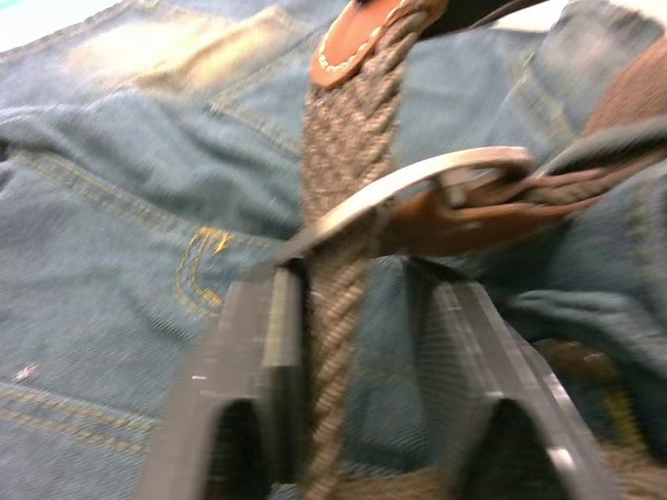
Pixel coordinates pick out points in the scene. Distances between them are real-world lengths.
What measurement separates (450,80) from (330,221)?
0.655 ft

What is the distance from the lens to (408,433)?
4.04 inches

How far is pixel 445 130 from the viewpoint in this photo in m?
0.211

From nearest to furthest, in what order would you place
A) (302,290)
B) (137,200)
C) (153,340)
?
(302,290), (153,340), (137,200)

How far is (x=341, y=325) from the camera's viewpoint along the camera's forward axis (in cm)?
7.1

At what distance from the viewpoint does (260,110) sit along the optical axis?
23.4cm

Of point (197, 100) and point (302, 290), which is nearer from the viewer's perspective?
point (302, 290)

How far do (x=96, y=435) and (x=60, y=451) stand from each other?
0.036 ft

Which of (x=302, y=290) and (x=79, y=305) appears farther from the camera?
(x=79, y=305)

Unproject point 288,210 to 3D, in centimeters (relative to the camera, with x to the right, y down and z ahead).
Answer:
(-1.9, -1.8, 18.1)

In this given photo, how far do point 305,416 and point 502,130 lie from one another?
0.179 meters

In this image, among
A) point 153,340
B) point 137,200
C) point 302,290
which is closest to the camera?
point 302,290

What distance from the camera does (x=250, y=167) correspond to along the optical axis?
0.656ft

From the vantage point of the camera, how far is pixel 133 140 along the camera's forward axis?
213 mm

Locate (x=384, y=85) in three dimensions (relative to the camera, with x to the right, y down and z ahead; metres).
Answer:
(0.011, -0.034, 0.084)

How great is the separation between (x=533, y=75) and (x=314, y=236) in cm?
19.3

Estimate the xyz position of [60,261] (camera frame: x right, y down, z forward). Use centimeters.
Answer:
(-11.7, 0.4, 17.6)

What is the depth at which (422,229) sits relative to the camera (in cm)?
8.8

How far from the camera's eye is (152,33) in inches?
12.94

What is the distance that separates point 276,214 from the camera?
18.1 cm

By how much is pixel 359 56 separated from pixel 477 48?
0.201 meters

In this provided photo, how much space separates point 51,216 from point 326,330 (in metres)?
0.178
